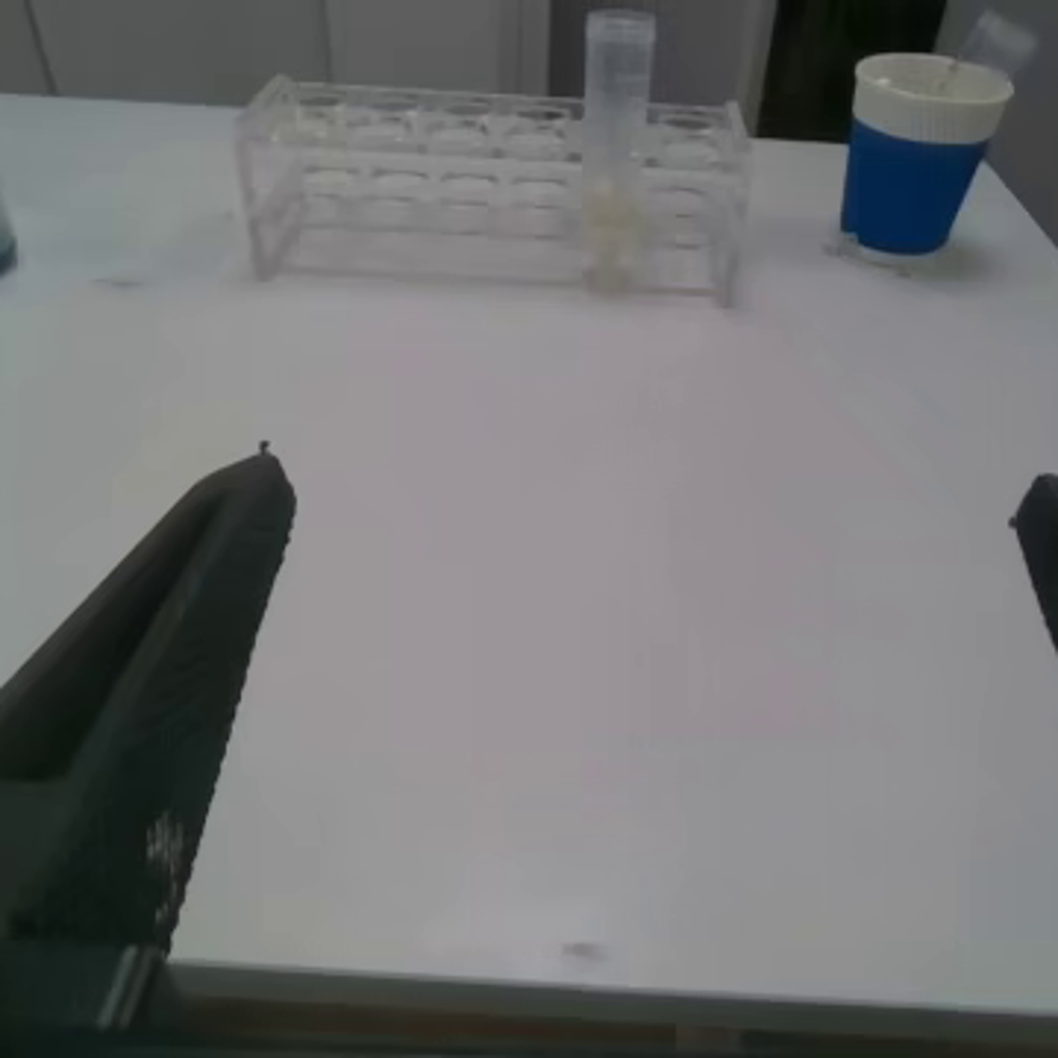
Determine the length of the blue-banded white paper cup near (930, 101).
Answer:
I'd put the blue-banded white paper cup near (930, 101) at 10.0cm.
How far should the jaws open to grab the blue-banded white paper cup near (930, 101)?
Answer:
6.4cm or so.
